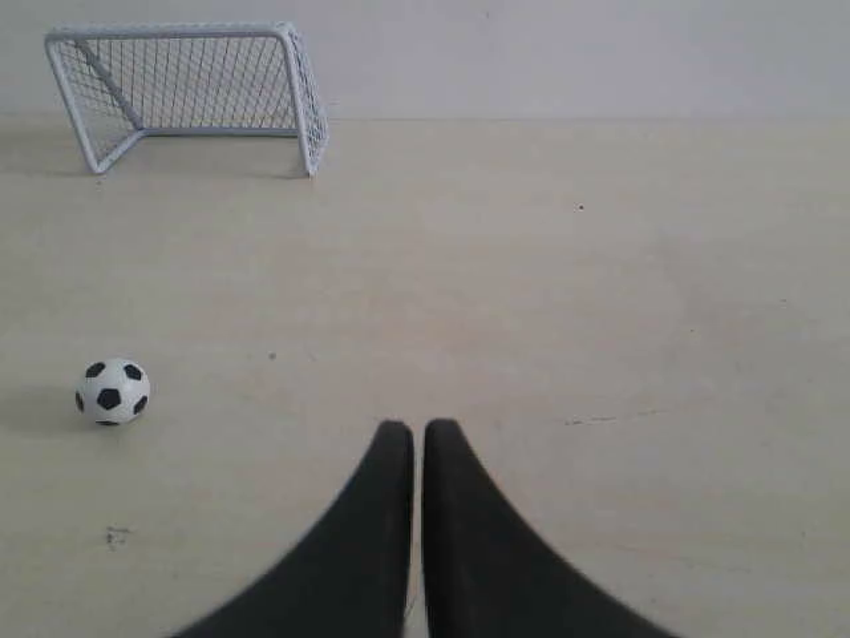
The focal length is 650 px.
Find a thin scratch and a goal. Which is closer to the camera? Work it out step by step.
Thin scratch: pixel (606, 419), depth ~ 34.3 cm
Goal: pixel (187, 93), depth ~ 65.9 cm
Depths: 34.3 < 65.9
Closer to the camera: thin scratch
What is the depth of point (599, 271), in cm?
44.8
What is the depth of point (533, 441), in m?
0.331
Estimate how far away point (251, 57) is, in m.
0.633
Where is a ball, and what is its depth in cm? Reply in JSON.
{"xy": [113, 391], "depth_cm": 33.1}
